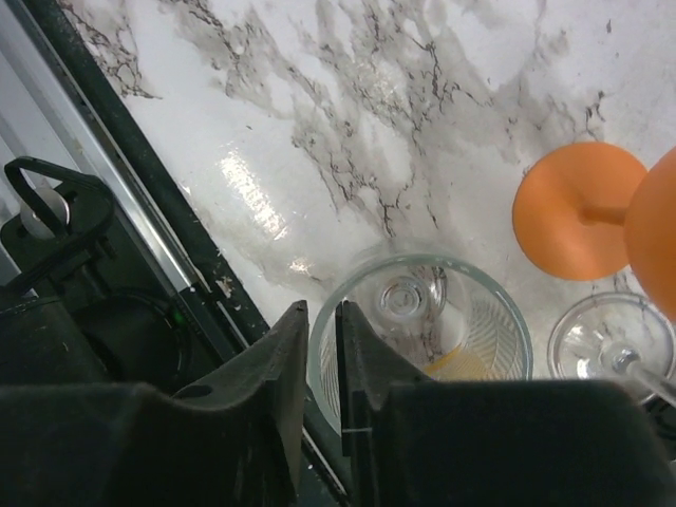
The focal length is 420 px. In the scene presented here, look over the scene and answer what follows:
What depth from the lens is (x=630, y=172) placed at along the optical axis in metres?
0.216

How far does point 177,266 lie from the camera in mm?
244

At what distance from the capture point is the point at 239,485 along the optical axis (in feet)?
0.198

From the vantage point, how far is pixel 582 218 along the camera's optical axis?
22.0 cm

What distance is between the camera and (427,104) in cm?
22.1

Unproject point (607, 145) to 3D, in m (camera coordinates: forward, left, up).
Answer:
(0.217, -0.141, 0.059)

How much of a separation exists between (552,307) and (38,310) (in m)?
0.240

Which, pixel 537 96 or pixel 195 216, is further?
pixel 195 216

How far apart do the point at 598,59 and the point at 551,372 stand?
171 mm

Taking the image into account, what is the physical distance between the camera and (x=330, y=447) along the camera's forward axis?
0.840ft

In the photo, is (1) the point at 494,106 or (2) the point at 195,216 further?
(2) the point at 195,216

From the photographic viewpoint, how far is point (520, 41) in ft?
0.700

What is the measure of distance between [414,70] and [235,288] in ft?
0.528

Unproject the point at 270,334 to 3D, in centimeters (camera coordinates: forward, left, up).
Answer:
(11.1, 1.9, -2.1)

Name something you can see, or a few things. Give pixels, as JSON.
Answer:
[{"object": "wine glass", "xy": [481, 317]}]

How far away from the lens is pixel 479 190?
0.742 ft

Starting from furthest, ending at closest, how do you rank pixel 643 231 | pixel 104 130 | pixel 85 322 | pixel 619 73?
pixel 104 130 → pixel 619 73 → pixel 85 322 → pixel 643 231

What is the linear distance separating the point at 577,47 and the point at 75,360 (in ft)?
0.874
